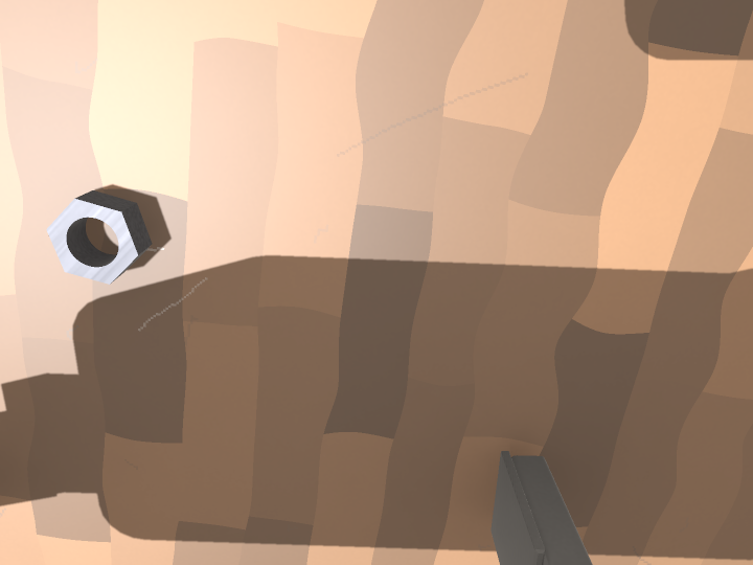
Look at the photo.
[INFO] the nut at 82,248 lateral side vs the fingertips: Left.
